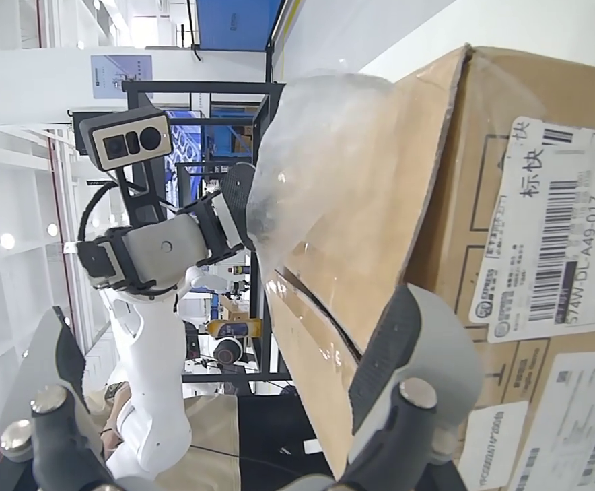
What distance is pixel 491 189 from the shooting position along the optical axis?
5.12 inches

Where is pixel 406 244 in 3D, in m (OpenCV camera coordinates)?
(0.043, 0.001, 0.139)

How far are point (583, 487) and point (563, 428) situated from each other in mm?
52

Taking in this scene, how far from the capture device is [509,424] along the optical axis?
157 mm

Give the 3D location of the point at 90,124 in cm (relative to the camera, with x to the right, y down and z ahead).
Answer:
(-15.7, -9.2, 23.1)

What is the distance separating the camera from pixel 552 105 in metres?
0.13

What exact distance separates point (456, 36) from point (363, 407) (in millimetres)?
401

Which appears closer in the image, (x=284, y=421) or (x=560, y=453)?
(x=560, y=453)

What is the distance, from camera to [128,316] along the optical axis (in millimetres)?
333

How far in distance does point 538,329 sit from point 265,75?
167.77 inches

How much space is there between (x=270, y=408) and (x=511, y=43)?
1.02 m

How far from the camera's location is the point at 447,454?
0.08 meters

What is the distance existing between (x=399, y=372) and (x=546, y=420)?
0.451 ft

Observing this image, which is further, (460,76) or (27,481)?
(460,76)

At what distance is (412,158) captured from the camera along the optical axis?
0.461 feet

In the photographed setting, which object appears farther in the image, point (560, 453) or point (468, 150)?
point (560, 453)

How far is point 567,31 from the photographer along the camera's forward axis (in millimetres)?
248

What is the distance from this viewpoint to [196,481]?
781mm

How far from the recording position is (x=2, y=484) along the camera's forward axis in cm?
5.4

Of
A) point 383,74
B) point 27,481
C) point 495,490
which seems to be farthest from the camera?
point 383,74

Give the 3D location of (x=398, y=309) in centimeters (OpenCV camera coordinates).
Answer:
(2.8, 1.9, 9.7)

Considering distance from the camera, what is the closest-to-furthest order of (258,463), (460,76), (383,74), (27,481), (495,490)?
1. (27,481)
2. (460,76)
3. (495,490)
4. (383,74)
5. (258,463)
